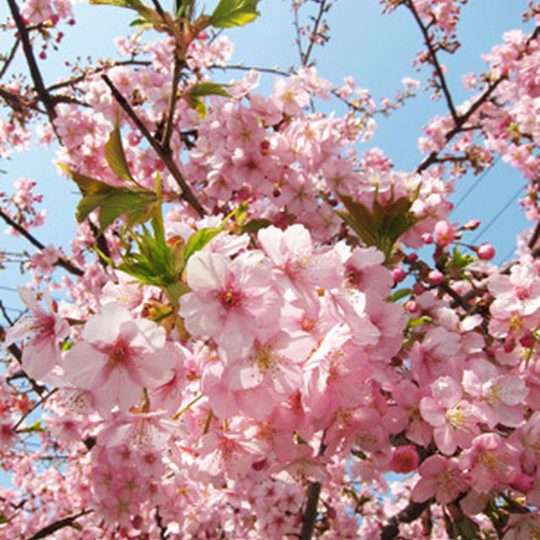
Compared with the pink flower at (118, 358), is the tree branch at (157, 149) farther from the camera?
yes
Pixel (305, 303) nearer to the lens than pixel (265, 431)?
yes
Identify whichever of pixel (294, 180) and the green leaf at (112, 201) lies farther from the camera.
pixel (294, 180)
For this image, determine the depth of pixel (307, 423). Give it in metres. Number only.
0.246
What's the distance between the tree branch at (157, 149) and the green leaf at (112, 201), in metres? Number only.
0.057
